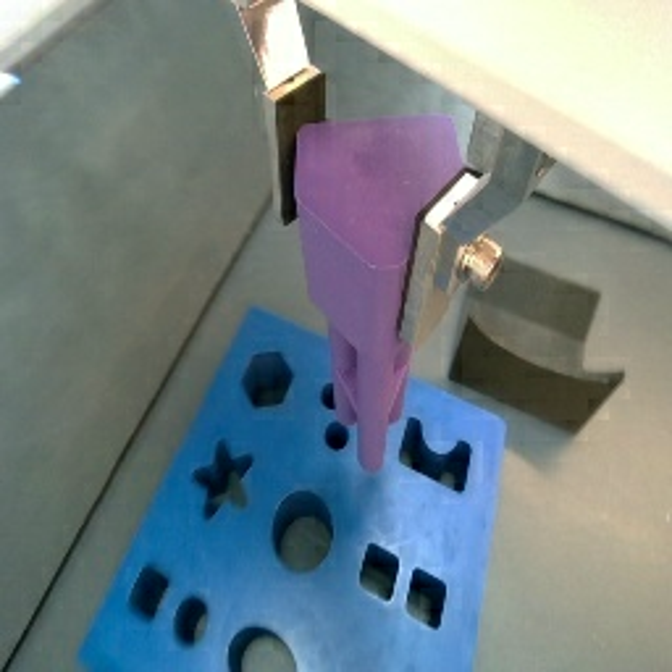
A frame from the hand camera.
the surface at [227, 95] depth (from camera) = 43.0 centimetres.
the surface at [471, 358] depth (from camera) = 36.7 centimetres.
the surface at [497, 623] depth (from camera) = 30.5 centimetres.
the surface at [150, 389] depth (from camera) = 38.3 centimetres.
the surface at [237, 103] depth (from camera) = 44.5 centimetres.
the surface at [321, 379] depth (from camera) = 34.1 centimetres.
